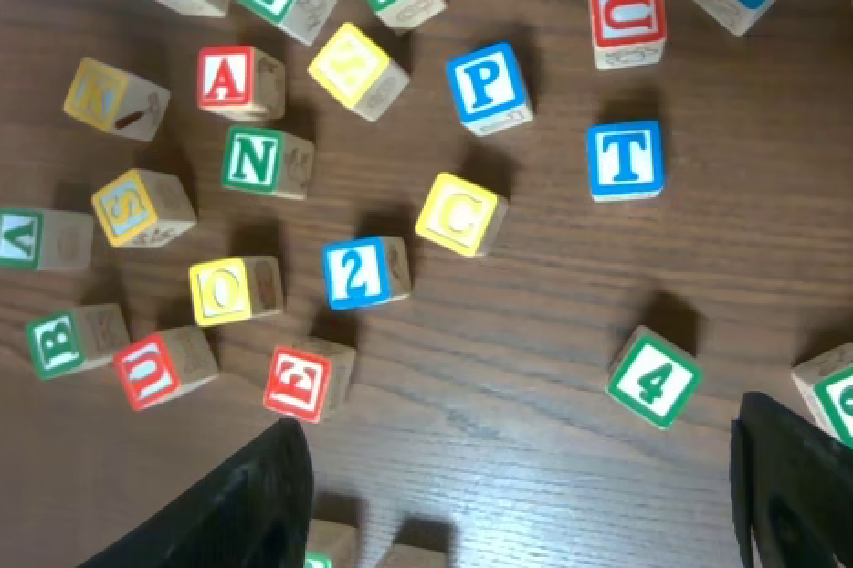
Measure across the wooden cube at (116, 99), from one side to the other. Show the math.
Actual size ≈ 3.0 cm
Edge pixels: (105, 130), (126, 73)
Size in the image = sqrt((126 - 105)^2 + (130 - 73)^2) = 61 px
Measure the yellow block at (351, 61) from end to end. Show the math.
Actual size ≈ 2.9 cm
Edge pixels: (328, 89), (370, 40)
Size in the image = sqrt((370 - 328)^2 + (89 - 40)^2) = 65 px
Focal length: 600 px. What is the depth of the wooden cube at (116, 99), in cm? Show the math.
Depth = focal length * actual size / size in the image = 600 * 3.0 / 61 = 29.5 cm
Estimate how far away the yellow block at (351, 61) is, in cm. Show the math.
Depth = focal length * actual size / size in the image = 600 * 2.9 / 65 = 26.8 cm
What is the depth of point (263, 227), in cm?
31.1
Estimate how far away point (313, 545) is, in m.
0.278
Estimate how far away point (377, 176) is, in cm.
30.0
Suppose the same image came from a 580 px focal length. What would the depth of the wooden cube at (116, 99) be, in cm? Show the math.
Depth = focal length * actual size / size in the image = 580 * 3.0 / 61 = 28.5 cm
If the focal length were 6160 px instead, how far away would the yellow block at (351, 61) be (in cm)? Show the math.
Depth = focal length * actual size / size in the image = 6160 * 2.9 / 65 = 274.8 cm
